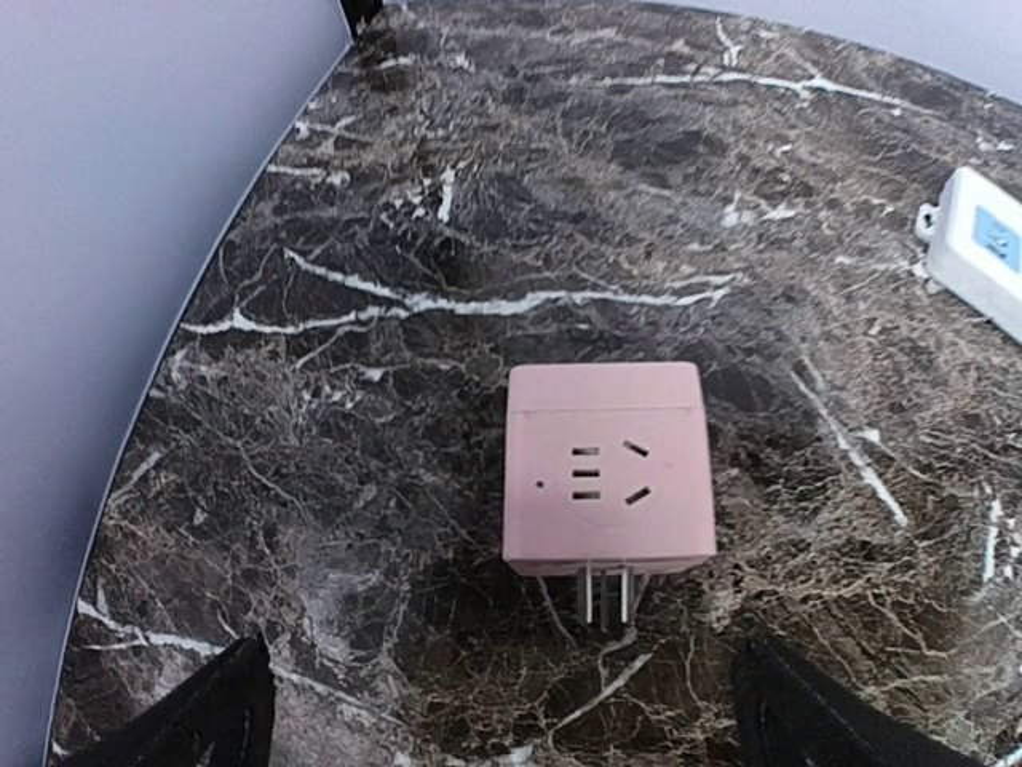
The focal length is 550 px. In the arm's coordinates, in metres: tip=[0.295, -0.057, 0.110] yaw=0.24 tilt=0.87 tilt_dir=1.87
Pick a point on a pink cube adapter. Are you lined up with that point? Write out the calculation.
Pink cube adapter: at (607, 464)
Where the gripper would land, going straight down: (532, 655)
Error right in the image ≈ 0.024 m
Error up in the image ≈ 0.054 m
Image right, in the arm's axes = (cos(yaw), sin(yaw)) = (cos(0.24), sin(0.24)) = (0.971, 0.238)
Image up, in the arm's axes = (-sin(yaw), cos(yaw)) = (-0.238, 0.971)
Move = error right × image right + error up × image up = 0.024 × (0.971, 0.238) + 0.054 × (-0.238, 0.971) = (0.010, 0.058) m
New position = tip + move = (0.295, -0.057) + (0.010, 0.058) = (0.305, 0.001) m
Distance to move = √(0.010² + 0.058²) = 0.059 m
Lined up (within 0.02 m)? 0.059 ≥ 0.02, so no
